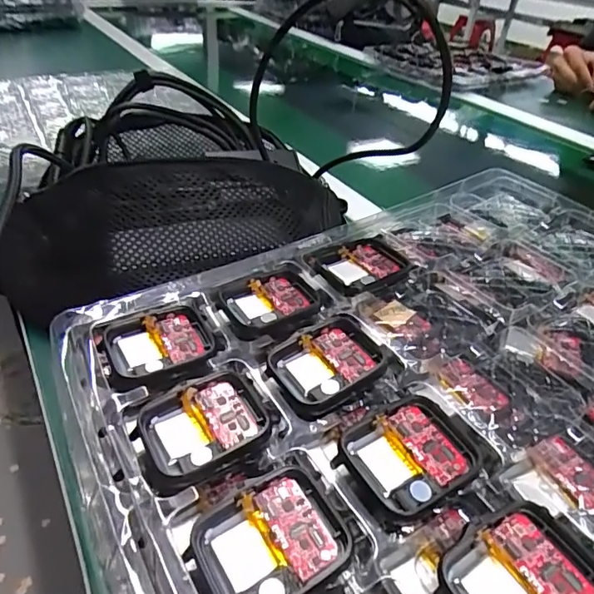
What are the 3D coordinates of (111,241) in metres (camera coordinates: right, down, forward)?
(-0.121, -0.036, 0.327)

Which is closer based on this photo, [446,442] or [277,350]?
[446,442]

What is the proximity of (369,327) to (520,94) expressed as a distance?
93.4 centimetres

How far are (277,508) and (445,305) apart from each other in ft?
0.445

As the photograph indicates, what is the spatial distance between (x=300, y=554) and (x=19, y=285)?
332mm

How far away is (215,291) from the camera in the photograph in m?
0.265

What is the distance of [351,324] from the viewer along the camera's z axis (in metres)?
0.224

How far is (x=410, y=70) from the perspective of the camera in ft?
3.181

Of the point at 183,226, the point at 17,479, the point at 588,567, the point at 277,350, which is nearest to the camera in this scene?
the point at 588,567

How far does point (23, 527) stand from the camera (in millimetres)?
960

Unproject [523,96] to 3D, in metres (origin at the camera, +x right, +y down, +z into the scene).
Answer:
(0.438, -0.388, 0.973)

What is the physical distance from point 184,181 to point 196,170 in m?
0.011

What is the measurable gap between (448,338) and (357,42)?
3.830 feet

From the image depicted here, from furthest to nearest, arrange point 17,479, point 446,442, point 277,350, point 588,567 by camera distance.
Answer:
point 17,479 → point 277,350 → point 446,442 → point 588,567

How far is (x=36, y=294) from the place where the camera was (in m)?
0.387

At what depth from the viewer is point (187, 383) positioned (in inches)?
7.84

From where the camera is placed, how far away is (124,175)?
1.065ft

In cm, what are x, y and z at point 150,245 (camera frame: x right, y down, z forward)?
(-9.5, -3.4, 32.6)

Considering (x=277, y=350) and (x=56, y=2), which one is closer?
(x=277, y=350)

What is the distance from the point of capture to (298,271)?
0.266 m

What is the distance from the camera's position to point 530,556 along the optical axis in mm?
153

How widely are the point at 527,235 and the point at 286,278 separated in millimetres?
150

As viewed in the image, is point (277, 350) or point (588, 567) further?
point (277, 350)
